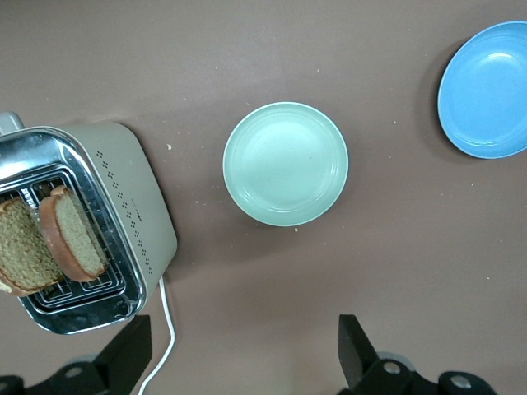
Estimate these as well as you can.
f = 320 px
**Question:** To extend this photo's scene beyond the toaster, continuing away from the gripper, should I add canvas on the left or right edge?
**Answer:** Left

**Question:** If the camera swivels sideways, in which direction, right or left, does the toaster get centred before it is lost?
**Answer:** Left

